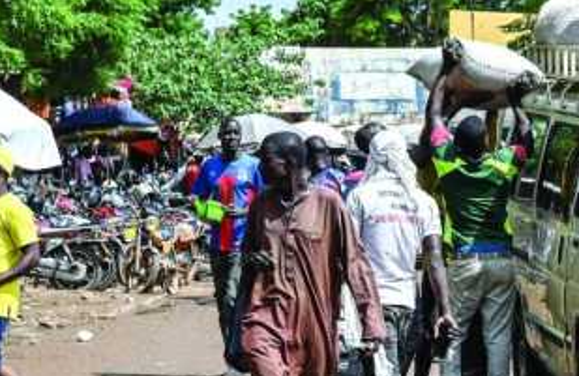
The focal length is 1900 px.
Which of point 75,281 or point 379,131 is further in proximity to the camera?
point 75,281

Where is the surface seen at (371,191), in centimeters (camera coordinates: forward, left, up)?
(1081, -47, -2)

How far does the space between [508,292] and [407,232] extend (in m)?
1.66

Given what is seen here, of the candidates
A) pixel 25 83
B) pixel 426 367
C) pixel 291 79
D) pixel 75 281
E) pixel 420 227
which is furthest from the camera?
pixel 291 79

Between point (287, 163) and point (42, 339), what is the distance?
37.5ft

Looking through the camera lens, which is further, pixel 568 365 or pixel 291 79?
pixel 291 79

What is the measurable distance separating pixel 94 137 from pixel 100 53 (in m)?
6.76

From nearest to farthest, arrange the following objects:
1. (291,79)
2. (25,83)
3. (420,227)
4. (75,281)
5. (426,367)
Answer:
(420,227) < (426,367) < (75,281) < (25,83) < (291,79)

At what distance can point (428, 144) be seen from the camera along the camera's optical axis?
13.2 meters

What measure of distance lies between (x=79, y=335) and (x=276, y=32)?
2748 cm

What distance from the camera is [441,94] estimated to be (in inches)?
537

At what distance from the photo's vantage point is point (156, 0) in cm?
4514

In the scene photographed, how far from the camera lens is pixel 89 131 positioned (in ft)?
135

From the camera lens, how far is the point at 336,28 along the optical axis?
72.7 metres

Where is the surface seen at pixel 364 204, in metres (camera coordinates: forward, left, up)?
(10.78, -0.43, -0.10)

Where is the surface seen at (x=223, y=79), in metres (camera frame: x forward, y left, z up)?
(44.56, 1.53, 2.54)

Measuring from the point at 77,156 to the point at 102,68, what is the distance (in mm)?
8859

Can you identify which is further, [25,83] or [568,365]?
[25,83]

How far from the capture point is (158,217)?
87.9 feet

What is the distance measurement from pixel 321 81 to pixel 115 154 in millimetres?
6821

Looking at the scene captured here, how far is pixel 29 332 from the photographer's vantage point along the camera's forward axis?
20.5 metres

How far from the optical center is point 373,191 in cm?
1080

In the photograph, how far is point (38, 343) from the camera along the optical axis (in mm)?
19410
